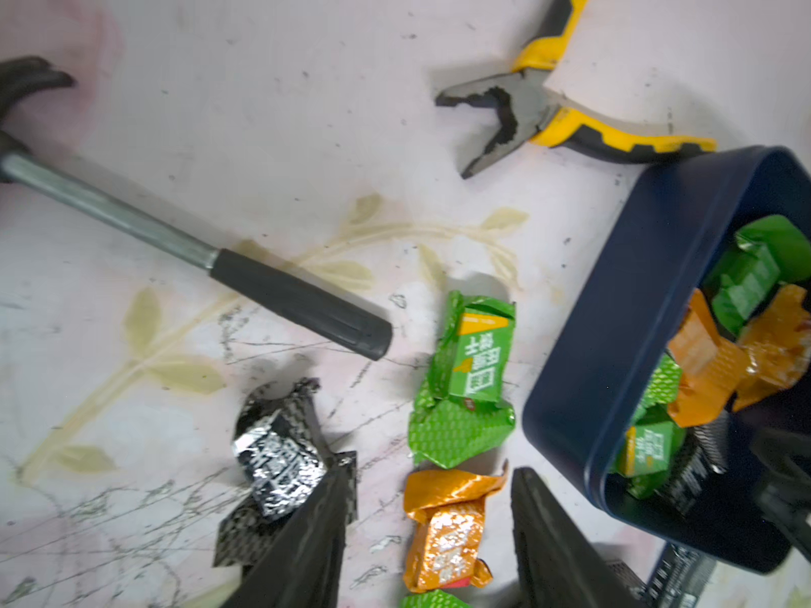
[request] If this photo were flipped left to right, which half would the part of the navy storage box at x=695, y=199 appear in, right or left? Return JSON.
[reply] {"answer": "left"}
[request] Splitting the image down the middle, would the right piece hold more or less of the navy storage box at x=695, y=199 than the left piece? Return JSON.
[reply] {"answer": "more"}
